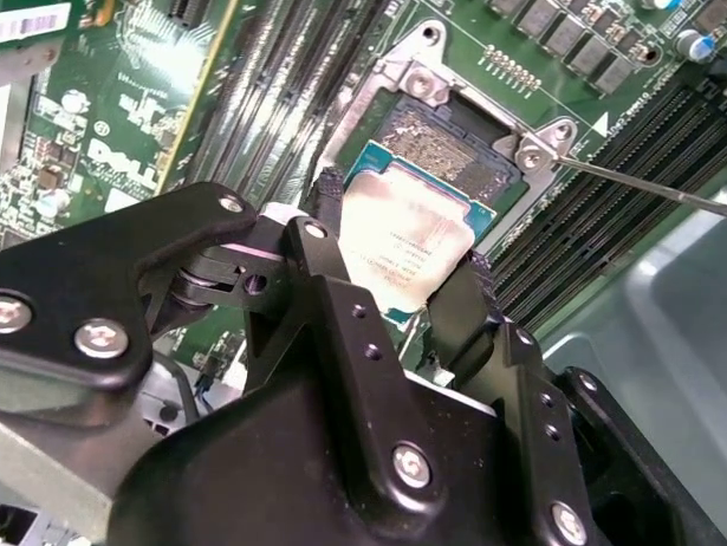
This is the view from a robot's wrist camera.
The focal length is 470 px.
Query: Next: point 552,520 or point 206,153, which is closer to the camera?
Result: point 552,520
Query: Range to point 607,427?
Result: 101 millimeters
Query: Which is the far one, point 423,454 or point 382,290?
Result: point 382,290
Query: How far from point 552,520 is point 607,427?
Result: 43 millimeters
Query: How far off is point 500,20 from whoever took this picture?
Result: 143 millimeters
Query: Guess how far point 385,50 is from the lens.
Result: 148 millimeters
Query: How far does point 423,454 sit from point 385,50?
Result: 127 millimeters
